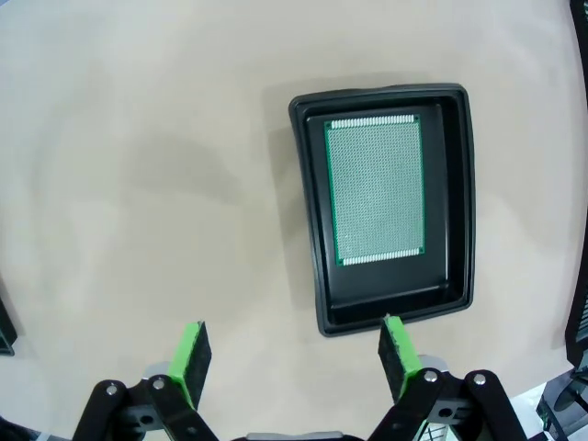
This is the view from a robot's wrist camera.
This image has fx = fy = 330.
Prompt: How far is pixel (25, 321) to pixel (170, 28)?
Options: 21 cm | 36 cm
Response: 36 cm

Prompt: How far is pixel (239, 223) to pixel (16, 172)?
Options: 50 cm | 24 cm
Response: 24 cm

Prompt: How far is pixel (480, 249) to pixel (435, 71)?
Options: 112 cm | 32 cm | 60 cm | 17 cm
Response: 17 cm

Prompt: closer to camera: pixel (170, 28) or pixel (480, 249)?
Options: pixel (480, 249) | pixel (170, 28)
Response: pixel (170, 28)

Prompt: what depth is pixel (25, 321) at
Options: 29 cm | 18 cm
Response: 29 cm

